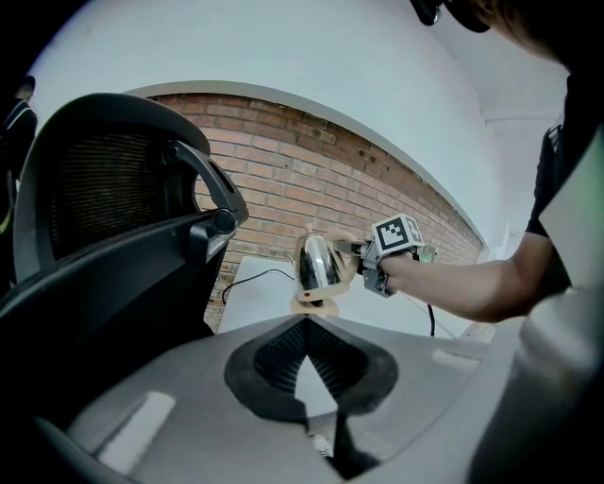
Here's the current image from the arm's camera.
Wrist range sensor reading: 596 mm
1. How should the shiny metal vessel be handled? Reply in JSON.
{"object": "shiny metal vessel", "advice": "Grip it by the handle, keep it upright and move slowly, as it may hold hot liquid."}
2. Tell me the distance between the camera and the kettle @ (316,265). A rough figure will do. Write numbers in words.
Thirty-seven centimetres
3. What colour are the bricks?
Reddish brown
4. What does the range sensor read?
596 mm
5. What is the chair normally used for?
It is normally used for sitting on.
